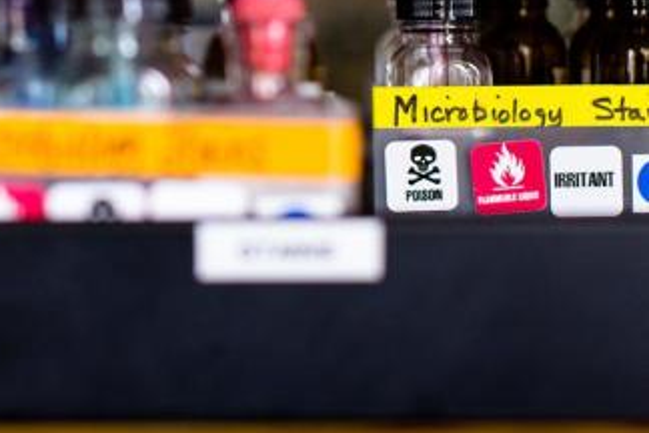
What's the span of the white label strip along its longest direction? Answer: About 0.066 m
Which has more distance from the camera: the white label strip or the amber glass bottle at pixel x=523, y=9? Answer: The amber glass bottle
